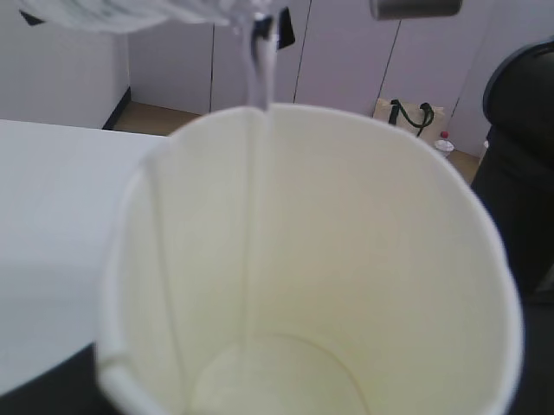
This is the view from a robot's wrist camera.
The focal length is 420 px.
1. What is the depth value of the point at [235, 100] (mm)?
2110 millimeters
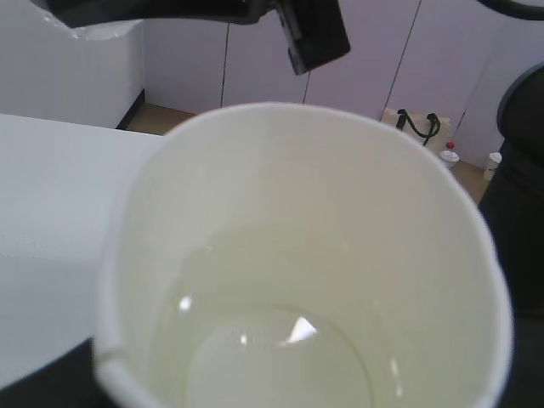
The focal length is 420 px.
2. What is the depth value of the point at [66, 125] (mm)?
472 millimeters
